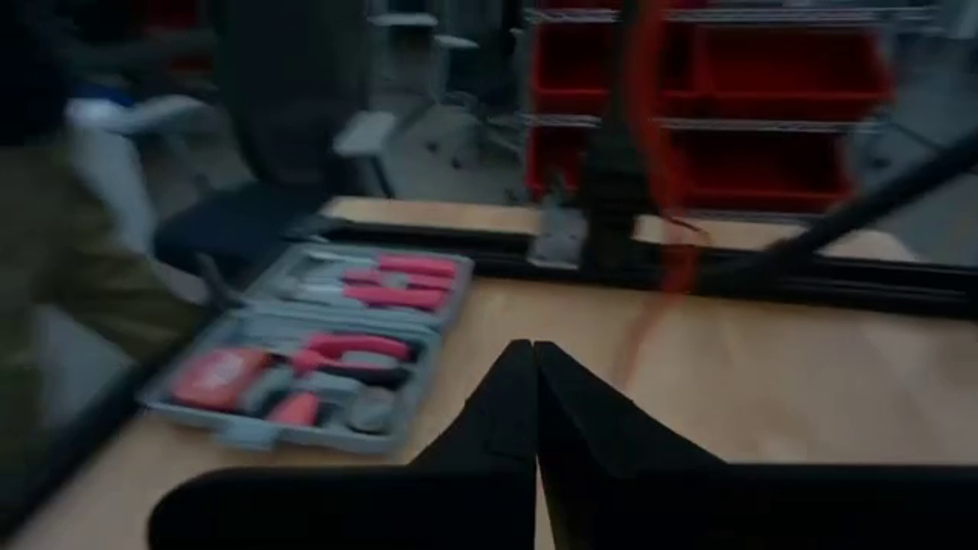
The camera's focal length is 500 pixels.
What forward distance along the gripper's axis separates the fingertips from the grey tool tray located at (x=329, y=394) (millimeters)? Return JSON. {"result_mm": 231}
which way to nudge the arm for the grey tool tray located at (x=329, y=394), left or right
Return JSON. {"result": "left"}
